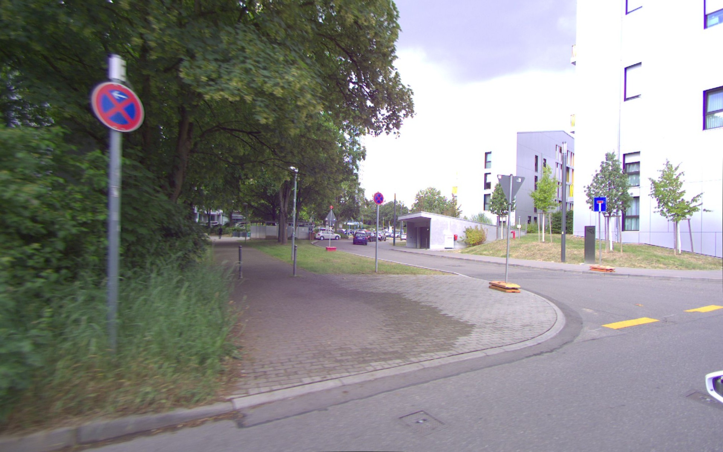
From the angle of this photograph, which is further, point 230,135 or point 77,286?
point 230,135

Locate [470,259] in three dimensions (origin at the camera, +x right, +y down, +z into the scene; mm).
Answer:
(6041, 1693, 21117)

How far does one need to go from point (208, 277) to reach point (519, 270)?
13.4m

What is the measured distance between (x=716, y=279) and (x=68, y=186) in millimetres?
18119

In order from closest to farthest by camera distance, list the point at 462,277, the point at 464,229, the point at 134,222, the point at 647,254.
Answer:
the point at 134,222 → the point at 462,277 → the point at 647,254 → the point at 464,229

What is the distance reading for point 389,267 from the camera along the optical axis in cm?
1355

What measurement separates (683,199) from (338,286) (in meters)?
21.4

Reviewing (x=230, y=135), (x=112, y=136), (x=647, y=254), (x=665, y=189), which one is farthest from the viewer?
(x=665, y=189)

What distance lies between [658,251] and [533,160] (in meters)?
36.5

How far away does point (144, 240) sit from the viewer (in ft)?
20.5

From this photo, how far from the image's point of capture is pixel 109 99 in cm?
342

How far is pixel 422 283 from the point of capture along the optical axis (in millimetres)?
10267

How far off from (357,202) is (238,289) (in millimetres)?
55290

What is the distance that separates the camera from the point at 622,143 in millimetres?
24855

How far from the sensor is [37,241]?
406 centimetres

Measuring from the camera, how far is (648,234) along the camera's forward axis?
23458mm

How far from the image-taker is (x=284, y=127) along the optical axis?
498 cm

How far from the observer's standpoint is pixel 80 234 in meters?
4.62

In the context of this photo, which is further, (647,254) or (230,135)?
(647,254)

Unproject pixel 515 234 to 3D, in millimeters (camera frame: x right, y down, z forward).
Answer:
(12768, 472, 31356)

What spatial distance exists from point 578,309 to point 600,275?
7663mm

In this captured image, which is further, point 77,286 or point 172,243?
point 172,243

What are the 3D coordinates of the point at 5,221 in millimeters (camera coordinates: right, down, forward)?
(-3372, -64, 3482)
